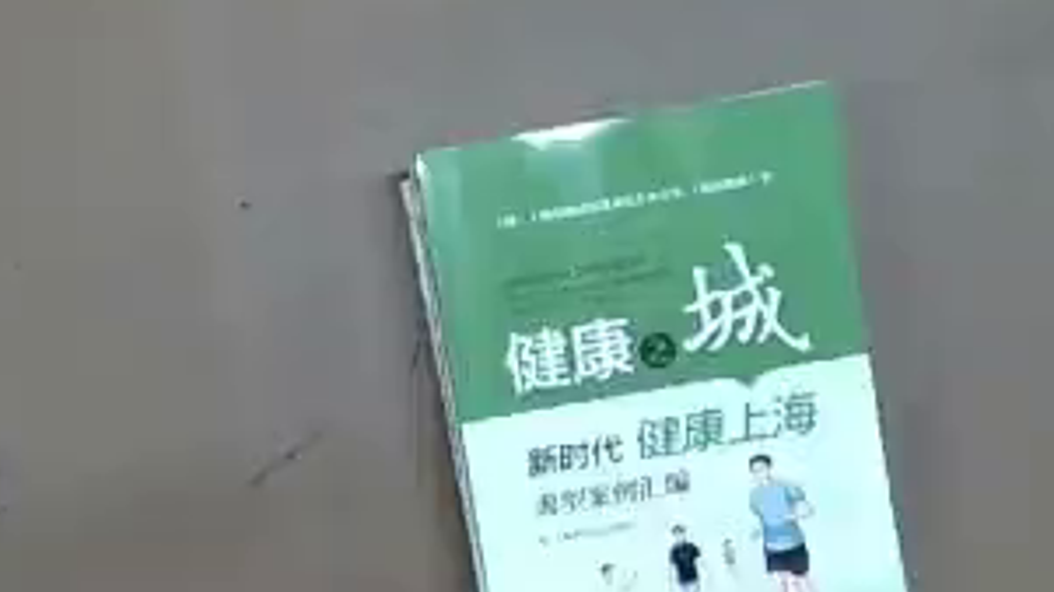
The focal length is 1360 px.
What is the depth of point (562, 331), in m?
0.558
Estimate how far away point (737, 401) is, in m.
0.561
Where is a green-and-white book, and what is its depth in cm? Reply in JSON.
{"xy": [670, 394], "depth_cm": 56.1}
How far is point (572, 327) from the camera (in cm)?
55.8
